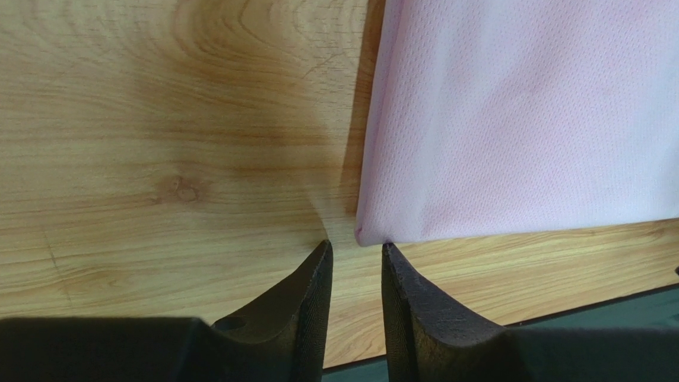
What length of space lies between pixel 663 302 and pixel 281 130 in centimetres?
32.0

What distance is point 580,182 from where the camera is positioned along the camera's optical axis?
6.64 inches

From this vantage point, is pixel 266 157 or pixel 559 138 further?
pixel 559 138

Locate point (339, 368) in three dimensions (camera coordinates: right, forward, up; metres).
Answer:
(0.000, 0.201, -0.093)

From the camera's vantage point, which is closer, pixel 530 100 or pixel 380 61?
pixel 380 61

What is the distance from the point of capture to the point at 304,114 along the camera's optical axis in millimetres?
119

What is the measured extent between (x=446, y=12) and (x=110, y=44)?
0.295 feet

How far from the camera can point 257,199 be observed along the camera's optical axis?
0.131 metres

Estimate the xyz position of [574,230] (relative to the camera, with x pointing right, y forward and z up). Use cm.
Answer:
(12.2, 19.3, -2.1)

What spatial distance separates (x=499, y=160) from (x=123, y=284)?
144 mm

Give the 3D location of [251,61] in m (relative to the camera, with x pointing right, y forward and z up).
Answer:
(-0.024, 0.106, 0.035)

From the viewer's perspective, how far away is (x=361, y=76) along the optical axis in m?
0.117

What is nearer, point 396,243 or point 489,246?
point 396,243

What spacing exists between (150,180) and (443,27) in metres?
0.098

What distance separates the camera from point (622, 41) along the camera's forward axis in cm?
13.5

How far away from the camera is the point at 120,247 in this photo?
0.126 metres

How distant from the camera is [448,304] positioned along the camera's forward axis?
3.34 inches

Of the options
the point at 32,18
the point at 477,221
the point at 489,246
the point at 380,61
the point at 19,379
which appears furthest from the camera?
the point at 489,246

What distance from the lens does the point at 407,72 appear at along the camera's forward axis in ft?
0.382

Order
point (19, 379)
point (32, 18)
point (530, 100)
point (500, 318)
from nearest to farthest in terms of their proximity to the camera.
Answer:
point (19, 379)
point (32, 18)
point (530, 100)
point (500, 318)

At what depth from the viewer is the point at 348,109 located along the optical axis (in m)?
0.122

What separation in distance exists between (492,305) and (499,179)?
0.093m
